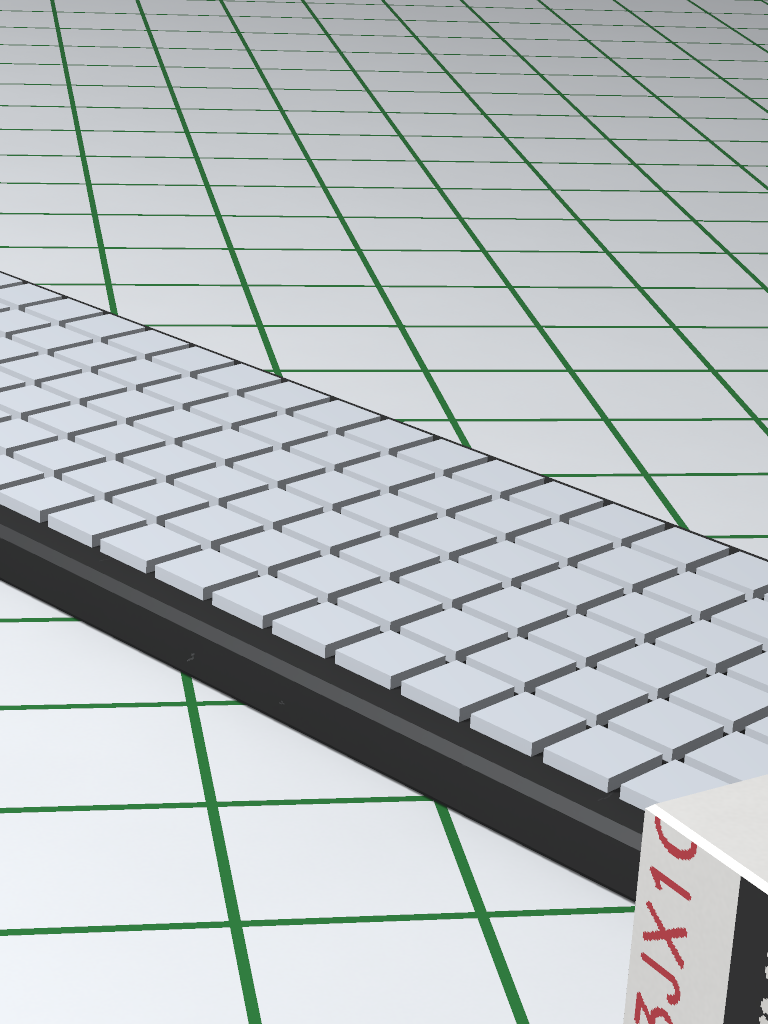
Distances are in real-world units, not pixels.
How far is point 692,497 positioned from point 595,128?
0.444m

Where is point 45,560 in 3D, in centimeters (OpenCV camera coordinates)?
(-7.6, 1.1, 55.6)

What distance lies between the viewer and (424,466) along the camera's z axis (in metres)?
0.614

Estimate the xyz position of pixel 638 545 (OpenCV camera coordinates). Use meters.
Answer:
(0.059, 0.008, 0.569)

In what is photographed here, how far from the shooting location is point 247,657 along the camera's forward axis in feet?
1.681

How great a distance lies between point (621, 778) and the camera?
0.463 metres

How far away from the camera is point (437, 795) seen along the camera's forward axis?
0.480 m

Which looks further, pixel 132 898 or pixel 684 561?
pixel 684 561

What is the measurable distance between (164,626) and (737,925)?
0.254 m

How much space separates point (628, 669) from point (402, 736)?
52 millimetres

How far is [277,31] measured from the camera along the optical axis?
1234mm

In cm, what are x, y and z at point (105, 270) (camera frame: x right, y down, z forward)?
(-9.2, -8.0, 81.9)

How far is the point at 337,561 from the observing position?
55.1cm

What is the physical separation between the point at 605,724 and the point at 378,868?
5.9 centimetres

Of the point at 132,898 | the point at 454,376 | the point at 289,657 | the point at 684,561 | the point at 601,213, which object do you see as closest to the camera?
the point at 132,898

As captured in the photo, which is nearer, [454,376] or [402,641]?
[402,641]

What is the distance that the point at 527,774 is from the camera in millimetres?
466

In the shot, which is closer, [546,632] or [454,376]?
[546,632]

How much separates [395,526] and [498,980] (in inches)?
6.62

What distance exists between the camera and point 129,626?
53.9 centimetres

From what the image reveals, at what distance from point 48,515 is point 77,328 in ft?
0.474

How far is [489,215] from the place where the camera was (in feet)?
2.998

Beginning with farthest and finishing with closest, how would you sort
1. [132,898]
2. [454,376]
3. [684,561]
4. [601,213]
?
[601,213], [454,376], [684,561], [132,898]
